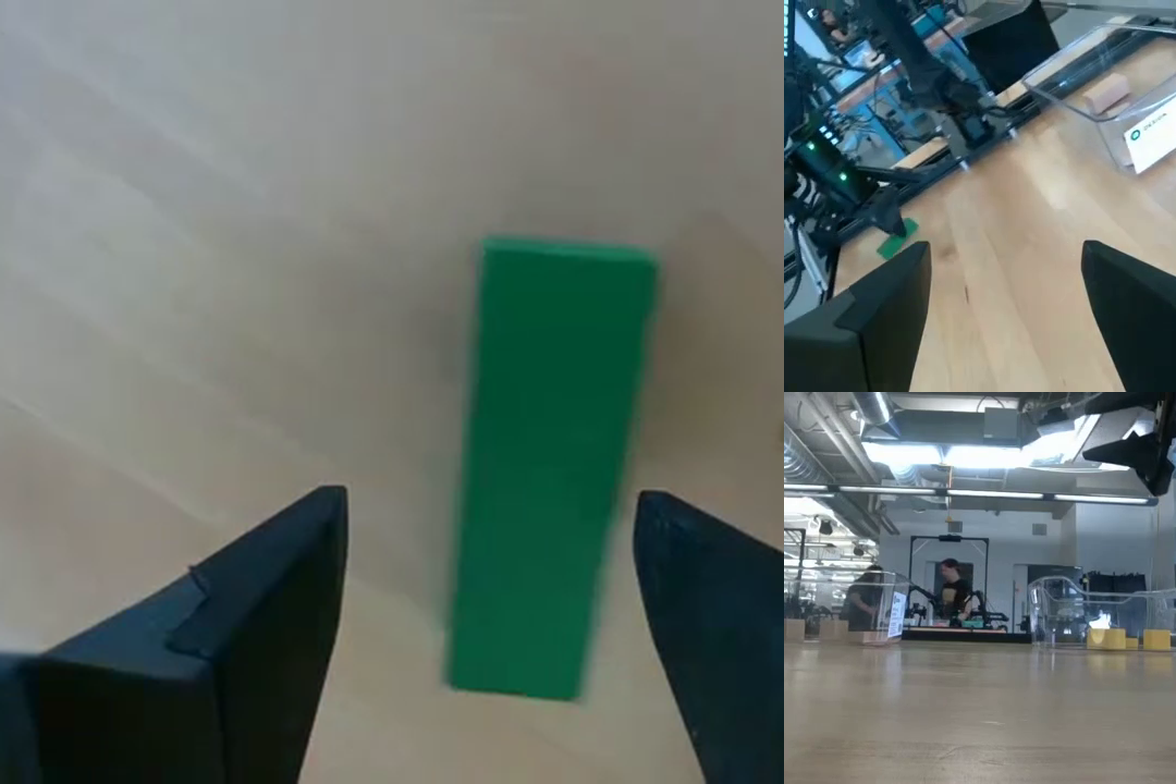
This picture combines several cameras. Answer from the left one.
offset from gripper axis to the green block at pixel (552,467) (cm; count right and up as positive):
(1.2, 0.0)
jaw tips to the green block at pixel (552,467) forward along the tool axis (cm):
1.9
